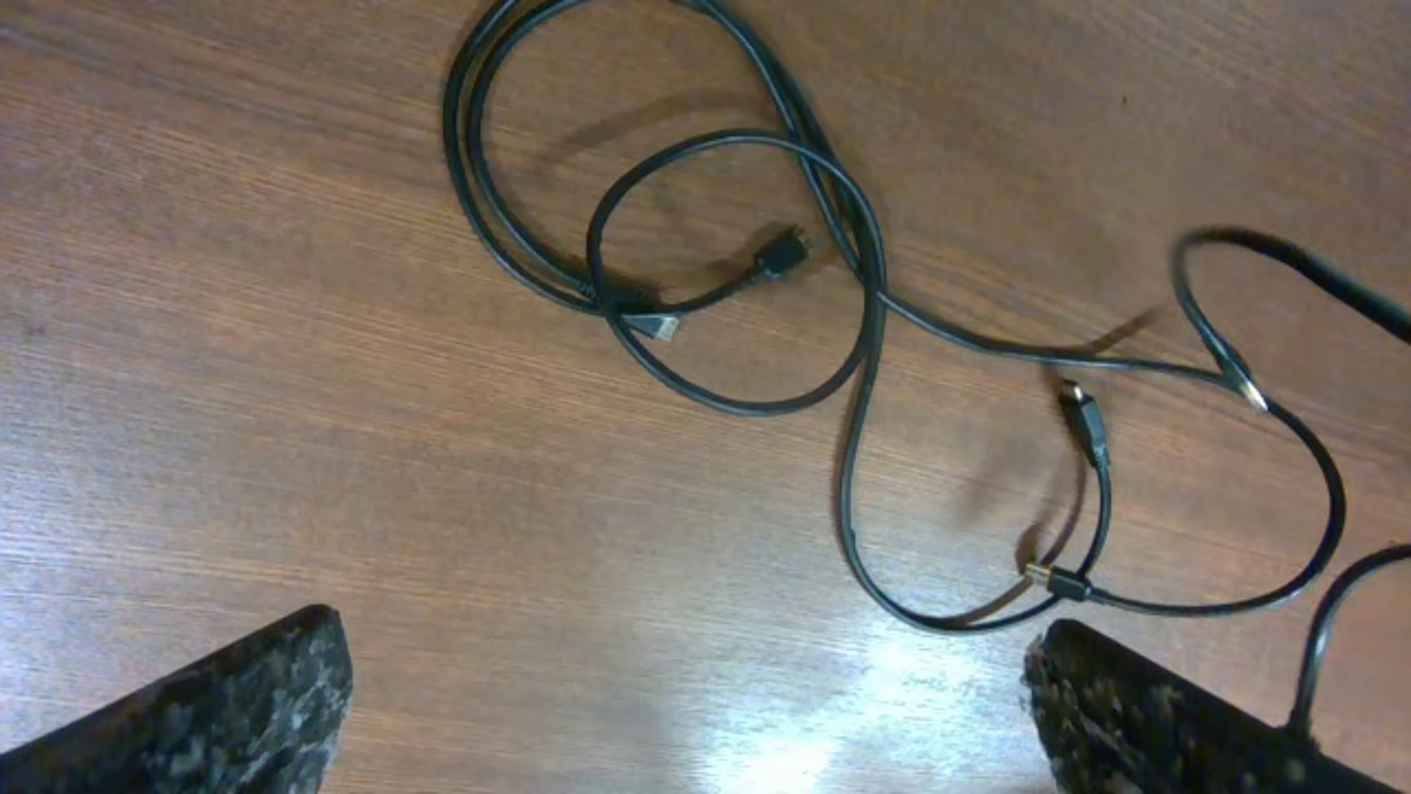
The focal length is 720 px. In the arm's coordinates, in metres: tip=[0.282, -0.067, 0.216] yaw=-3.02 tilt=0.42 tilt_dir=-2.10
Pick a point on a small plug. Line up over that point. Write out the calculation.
Small plug: pixel (781, 254)
Where the gripper would land: (569, 409)
Error right in the image ≈ 0.096 m
Error up in the image ≈ 0.070 m
Image right, in the arm's axes = (cos(yaw), sin(yaw)) = (cos(-3.02), sin(-3.02)) = (-0.993, -0.121)
Image up, in the arm's axes = (-sin(yaw), cos(yaw)) = (0.121, -0.993)
Move = error right * image right + error up * image up = 0.096 * (-0.993, -0.121) + 0.070 * (0.121, -0.993) = (-0.087, -0.081) m
New position = tip + move = (0.282, -0.067) + (-0.087, -0.081) = (0.195, -0.148) m
Length of the move = sqrt((-0.087)^2 + (-0.081)^2) = 0.119 m
Already lined up (within 0.02 m)? 0.119 >= 0.02, so no
